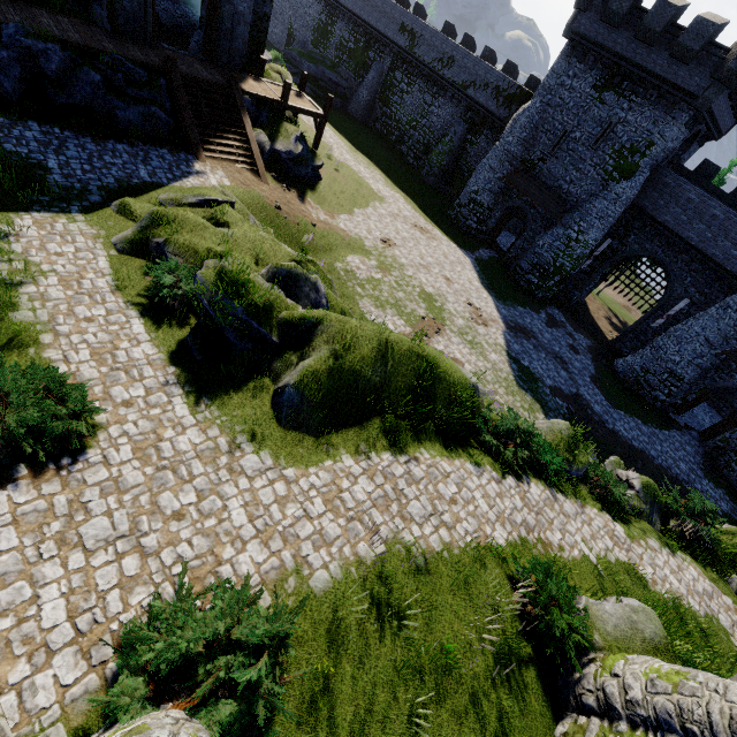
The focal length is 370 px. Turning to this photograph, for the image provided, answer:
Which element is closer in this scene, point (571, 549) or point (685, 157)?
point (571, 549)

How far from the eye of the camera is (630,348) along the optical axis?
98.3 ft

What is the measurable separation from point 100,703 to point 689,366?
31778mm

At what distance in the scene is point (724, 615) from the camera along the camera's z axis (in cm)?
1205

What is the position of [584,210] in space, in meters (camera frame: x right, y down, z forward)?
(15.81, -11.59, 26.98)

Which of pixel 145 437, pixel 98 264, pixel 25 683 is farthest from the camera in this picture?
pixel 98 264

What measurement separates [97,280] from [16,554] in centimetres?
713

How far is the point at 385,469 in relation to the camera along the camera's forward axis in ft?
29.6

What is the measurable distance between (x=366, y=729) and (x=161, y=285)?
1060 cm

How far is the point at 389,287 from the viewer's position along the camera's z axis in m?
20.6

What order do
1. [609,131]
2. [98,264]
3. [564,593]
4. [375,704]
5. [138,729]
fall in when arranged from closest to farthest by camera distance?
[138,729], [375,704], [564,593], [98,264], [609,131]

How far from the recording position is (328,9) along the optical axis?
142 ft

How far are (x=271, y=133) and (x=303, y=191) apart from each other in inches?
135

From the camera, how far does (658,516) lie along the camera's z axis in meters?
14.6

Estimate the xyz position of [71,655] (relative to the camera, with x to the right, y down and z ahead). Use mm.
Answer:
(-4020, 3895, 4996)

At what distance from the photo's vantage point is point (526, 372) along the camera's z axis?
824 inches

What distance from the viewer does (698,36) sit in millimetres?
20578

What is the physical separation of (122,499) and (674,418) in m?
32.7

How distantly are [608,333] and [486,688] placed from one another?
3380 cm

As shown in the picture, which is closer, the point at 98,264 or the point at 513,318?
the point at 98,264

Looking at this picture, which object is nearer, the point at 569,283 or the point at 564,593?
the point at 564,593

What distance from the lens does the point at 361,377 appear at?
9.87 meters

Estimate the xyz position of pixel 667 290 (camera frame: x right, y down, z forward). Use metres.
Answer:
(22.11, -5.75, 27.27)
